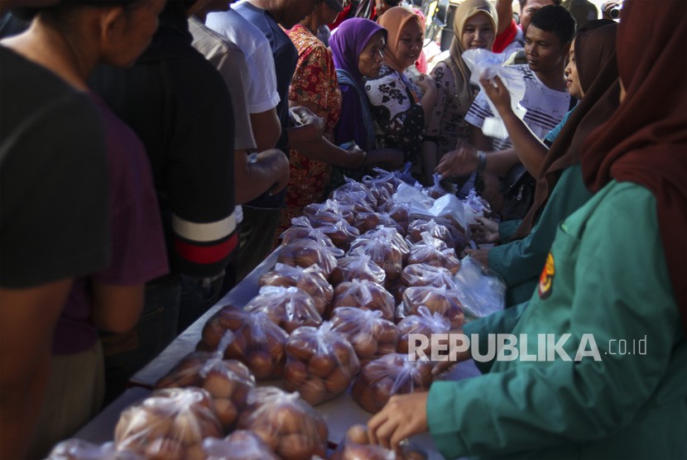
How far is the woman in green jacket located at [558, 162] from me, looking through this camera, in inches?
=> Estimated at 104.5in.
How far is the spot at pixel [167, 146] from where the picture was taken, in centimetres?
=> Its depth is about 206.9cm.
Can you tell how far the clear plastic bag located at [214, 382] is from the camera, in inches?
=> Estimated at 81.0in.
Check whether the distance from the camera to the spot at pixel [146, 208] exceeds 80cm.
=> Yes
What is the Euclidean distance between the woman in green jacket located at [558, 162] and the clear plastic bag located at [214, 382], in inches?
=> About 48.1in, straight-line.
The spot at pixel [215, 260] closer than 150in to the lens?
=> Yes
